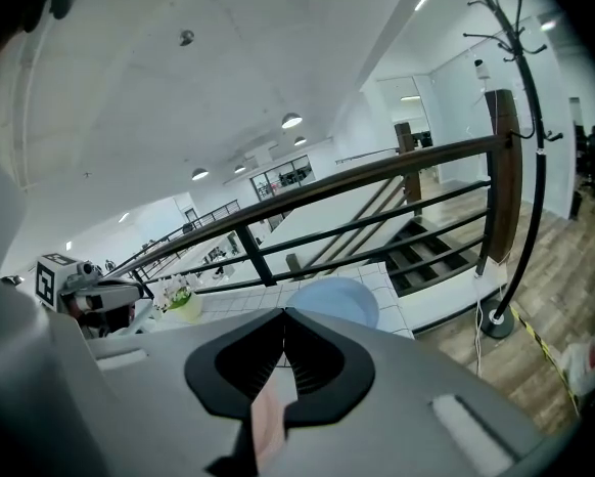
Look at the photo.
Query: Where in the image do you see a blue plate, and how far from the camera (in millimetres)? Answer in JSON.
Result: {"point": [339, 300], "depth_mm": 410}
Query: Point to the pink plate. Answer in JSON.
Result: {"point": null}
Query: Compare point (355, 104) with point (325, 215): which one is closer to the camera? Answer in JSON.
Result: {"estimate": "point (325, 215)"}
